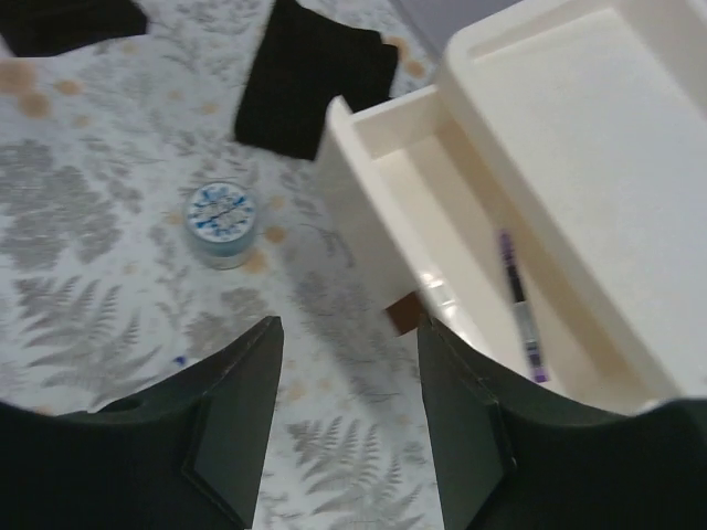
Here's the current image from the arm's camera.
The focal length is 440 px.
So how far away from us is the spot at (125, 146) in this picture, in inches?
The camera is 18.1 in from the spot at (125, 146).

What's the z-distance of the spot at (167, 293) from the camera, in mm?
It's roughly 425 mm from the lens.

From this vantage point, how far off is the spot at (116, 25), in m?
It's roughly 0.259 m from the lens.

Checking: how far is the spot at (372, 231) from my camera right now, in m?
About 0.267 m.

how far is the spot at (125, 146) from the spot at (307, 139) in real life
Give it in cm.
Looks like 19.5 cm.

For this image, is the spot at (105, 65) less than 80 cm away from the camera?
yes

